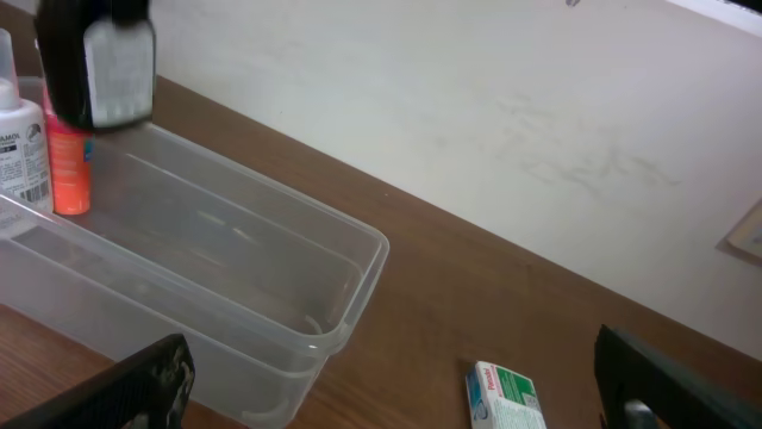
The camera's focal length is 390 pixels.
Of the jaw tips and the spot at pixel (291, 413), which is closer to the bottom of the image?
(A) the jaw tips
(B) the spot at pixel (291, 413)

(B)

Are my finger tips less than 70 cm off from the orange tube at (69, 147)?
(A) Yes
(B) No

(A)

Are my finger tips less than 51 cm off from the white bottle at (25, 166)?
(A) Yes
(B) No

(A)

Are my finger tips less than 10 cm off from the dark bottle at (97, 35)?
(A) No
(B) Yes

(A)

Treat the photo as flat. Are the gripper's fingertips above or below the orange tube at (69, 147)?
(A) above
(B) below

(B)

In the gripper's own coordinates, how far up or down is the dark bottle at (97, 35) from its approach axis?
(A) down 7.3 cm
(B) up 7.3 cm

(B)

